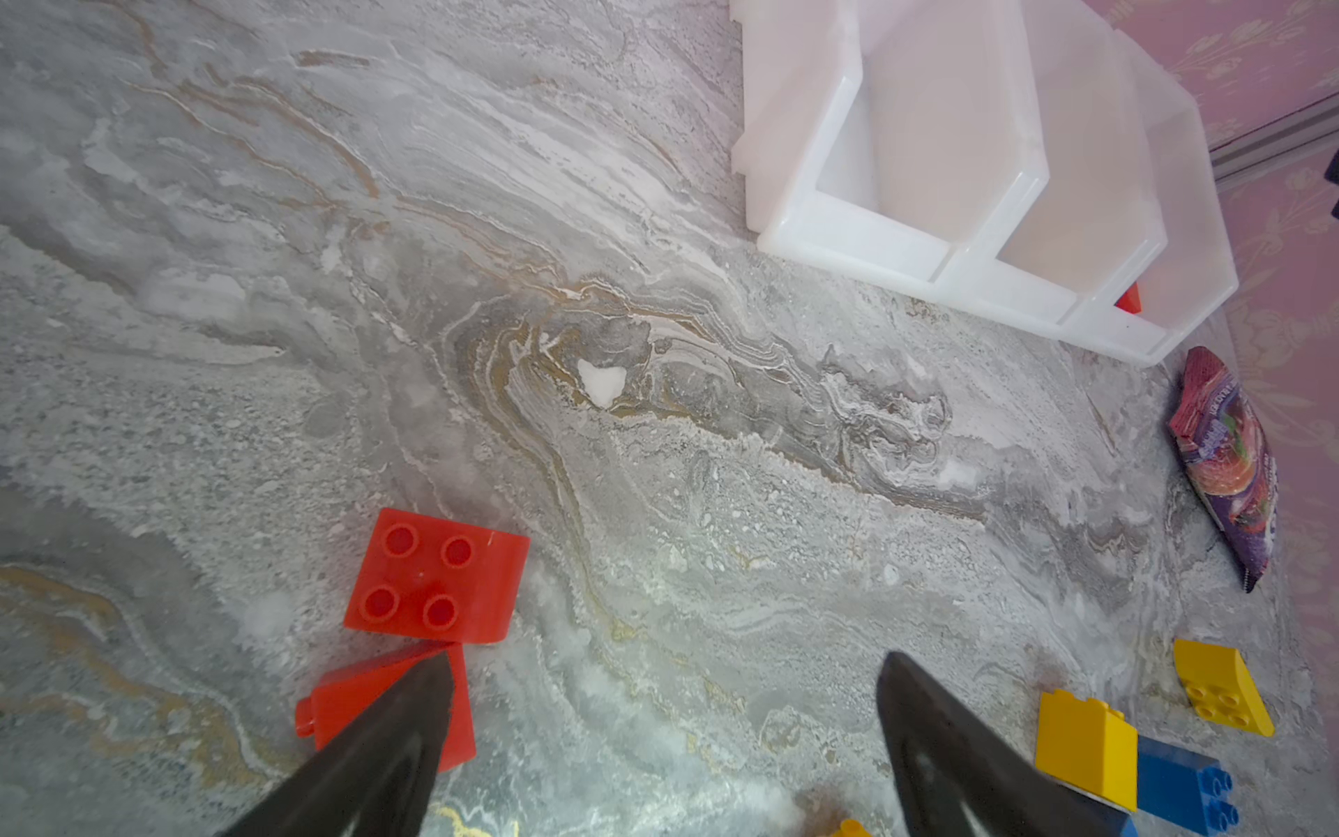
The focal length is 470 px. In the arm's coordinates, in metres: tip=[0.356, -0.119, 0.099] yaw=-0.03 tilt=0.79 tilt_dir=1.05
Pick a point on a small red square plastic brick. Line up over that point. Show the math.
Small red square plastic brick: pixel (439, 579)
Going straight down, the gripper lands at: (554, 609)
Gap right in the image ≈ -0.039 m
Gap up in the image ≈ 0.014 m
Image right, in the arm's axes = (cos(yaw), sin(yaw)) = (cos(-0.03), sin(-0.03)) = (1.000, -0.030)
Image up, in the arm's axes = (-sin(yaw), cos(yaw)) = (0.030, 1.000)
Move = gap right × image right + gap up × image up = -0.039 × (1.000, -0.030) + 0.014 × (0.030, 1.000) = (-0.039, 0.015) m
New position = tip + move = (0.356, -0.119) + (-0.039, 0.015) = (0.317, -0.104) m
Distance to move = √((-0.039)² + 0.015²) = 0.042 m
Lined up before the move (within 0.02 m)? 0.042 ≥ 0.02, so no
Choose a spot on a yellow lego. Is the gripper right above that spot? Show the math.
Yellow lego: pixel (1085, 736)
Going straight down, the gripper lands at: (554, 609)
Gap right in the image ≈ 0.290 m
Gap up in the image ≈ -0.080 m
Image right, in the arm's axes = (cos(yaw), sin(yaw)) = (cos(-0.03), sin(-0.03)) = (1.000, -0.030)
Image up, in the arm's axes = (-sin(yaw), cos(yaw)) = (0.030, 1.000)
Move = gap right × image right + gap up × image up = 0.290 × (1.000, -0.030) + (-0.080) × (0.030, 1.000) = (0.288, -0.089) m
New position = tip + move = (0.356, -0.119) + (0.288, -0.089) = (0.644, -0.208) m
Distance to move = √(0.288² + (-0.089)²) = 0.301 m
Lined up (within 0.02 m)? 0.301 ≥ 0.02, so no
